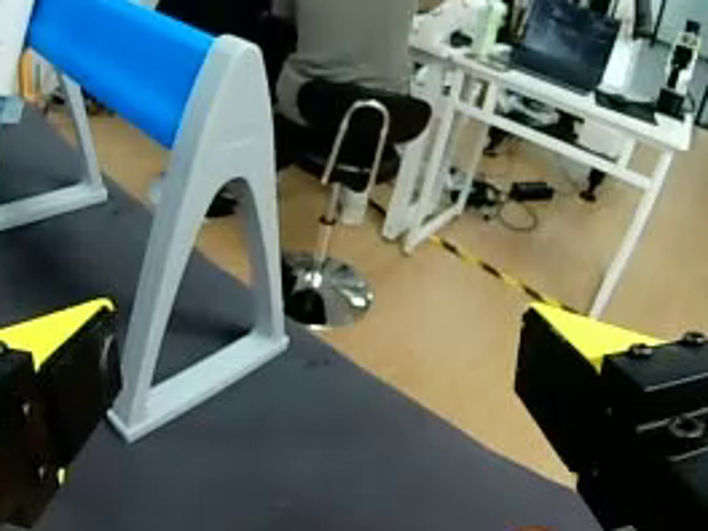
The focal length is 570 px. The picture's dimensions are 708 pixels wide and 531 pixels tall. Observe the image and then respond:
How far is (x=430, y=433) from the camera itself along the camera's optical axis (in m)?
0.435

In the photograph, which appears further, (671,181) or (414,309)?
(671,181)

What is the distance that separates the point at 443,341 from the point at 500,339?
0.194m

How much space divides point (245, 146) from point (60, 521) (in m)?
0.268

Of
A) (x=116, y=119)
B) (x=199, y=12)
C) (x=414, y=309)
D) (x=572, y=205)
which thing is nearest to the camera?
(x=199, y=12)

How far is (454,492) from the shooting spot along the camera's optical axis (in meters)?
0.392

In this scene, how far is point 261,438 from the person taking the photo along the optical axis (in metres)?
0.400

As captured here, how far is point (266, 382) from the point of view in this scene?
0.446 m

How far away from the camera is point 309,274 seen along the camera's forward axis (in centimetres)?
172.1

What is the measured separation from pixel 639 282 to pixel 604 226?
1.540 feet

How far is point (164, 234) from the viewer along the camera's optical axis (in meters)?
0.305

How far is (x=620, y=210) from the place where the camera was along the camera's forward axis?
2.762 metres

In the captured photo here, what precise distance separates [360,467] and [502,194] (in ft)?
7.809

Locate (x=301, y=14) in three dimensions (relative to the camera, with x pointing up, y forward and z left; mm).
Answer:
(643, 1354, 134)

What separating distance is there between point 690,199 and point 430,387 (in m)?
2.468

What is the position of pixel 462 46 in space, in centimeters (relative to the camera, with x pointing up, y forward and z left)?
(71.7, 176.9, -37.3)

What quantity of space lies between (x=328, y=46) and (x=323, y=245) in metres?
0.576

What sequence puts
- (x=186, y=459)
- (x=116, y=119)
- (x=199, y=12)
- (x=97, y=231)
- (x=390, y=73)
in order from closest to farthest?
(x=186, y=459) → (x=97, y=231) → (x=390, y=73) → (x=199, y=12) → (x=116, y=119)

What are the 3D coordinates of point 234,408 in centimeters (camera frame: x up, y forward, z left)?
(-11.2, 41.7, 8.7)

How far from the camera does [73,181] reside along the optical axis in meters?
0.605

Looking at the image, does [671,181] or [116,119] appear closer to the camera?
[116,119]

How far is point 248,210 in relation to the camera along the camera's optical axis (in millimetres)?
359

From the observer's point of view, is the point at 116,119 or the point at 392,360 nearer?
the point at 392,360
